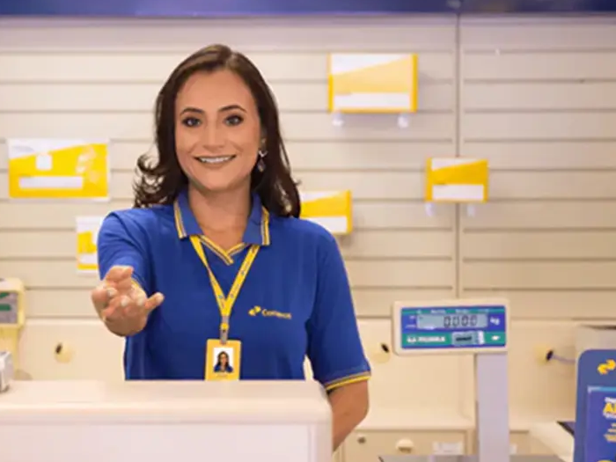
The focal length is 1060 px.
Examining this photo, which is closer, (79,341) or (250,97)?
(250,97)

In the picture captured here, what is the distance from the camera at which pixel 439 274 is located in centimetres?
465

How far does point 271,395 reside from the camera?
61.9 inches

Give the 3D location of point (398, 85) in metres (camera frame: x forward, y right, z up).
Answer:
(4.54, 0.38, 0.62)

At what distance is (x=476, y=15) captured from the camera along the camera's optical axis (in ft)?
15.1

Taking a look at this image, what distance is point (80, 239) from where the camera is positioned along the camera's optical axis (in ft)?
14.8

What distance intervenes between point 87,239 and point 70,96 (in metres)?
0.63

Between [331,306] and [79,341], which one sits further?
[79,341]

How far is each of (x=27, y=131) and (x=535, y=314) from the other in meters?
2.35

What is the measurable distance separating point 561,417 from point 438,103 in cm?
144

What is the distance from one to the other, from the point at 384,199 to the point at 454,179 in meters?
0.31

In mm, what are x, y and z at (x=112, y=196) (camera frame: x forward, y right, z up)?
(4576, -856, 151)

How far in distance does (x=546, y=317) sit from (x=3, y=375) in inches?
135

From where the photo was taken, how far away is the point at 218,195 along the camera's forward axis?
2363 millimetres

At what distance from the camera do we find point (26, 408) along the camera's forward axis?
1.46 metres

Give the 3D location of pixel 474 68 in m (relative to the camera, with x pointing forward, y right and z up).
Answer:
(4.64, 0.72, 0.70)

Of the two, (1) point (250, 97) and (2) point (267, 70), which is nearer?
(1) point (250, 97)

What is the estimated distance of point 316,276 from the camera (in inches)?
93.8

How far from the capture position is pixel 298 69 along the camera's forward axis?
461 cm

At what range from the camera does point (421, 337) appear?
183cm

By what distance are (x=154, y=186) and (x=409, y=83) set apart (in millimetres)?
2273
